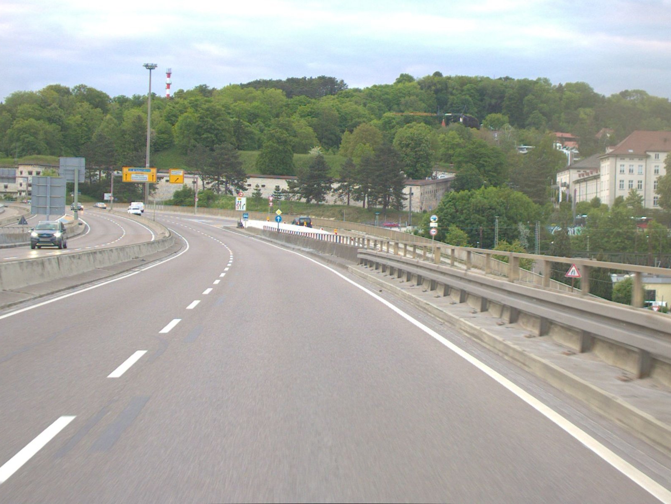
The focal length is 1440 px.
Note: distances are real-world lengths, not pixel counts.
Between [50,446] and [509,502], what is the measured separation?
3.56m

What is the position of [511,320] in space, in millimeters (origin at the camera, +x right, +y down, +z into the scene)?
(2613, 1007, 21435)

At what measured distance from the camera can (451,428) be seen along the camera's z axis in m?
11.1

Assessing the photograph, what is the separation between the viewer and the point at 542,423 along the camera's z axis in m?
11.3

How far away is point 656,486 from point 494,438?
85.9 inches

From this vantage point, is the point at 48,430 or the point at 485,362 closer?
the point at 48,430

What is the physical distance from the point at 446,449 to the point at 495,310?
1265 cm

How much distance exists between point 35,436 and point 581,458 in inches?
156

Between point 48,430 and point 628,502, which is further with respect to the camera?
point 48,430

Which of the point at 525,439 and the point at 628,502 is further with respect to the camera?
the point at 525,439

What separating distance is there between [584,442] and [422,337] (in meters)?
9.82

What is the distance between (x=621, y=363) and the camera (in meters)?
14.2

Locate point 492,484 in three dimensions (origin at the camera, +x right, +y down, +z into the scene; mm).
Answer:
(941, 1386, 8653)

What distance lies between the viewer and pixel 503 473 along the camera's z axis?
9.01 m

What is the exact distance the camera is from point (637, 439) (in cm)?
1051

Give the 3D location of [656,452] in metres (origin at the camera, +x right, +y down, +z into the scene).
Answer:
(2.19, 1.36, 9.82)

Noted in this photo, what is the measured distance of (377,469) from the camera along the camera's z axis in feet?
30.2

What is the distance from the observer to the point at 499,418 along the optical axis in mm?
11631

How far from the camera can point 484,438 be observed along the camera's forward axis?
10.6 metres

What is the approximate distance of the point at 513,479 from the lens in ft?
29.1

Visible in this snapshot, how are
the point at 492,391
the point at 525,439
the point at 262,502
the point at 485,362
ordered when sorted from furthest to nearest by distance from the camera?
the point at 485,362, the point at 492,391, the point at 525,439, the point at 262,502

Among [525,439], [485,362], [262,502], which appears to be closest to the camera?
[262,502]

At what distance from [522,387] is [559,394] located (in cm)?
53
